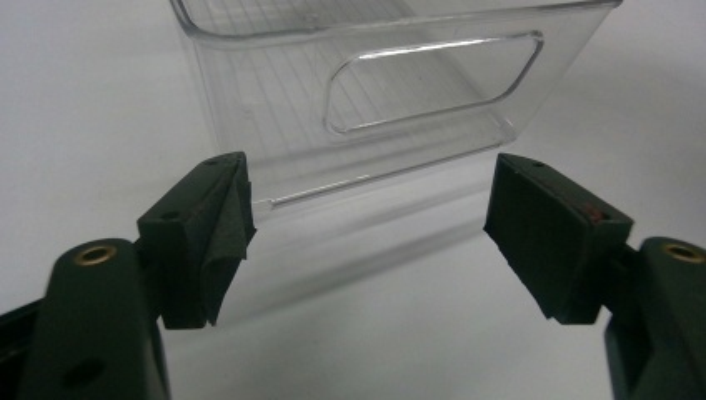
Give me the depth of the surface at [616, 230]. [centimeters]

7.2 centimetres.

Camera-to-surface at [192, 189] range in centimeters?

8.3 centimetres.

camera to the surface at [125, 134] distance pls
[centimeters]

15.9 centimetres.

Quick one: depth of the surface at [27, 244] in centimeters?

12.7 centimetres.

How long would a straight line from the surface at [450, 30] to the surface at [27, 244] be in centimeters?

16.1 centimetres.

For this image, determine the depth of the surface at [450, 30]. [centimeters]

11.0 centimetres.

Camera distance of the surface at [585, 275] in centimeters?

7.6 centimetres.

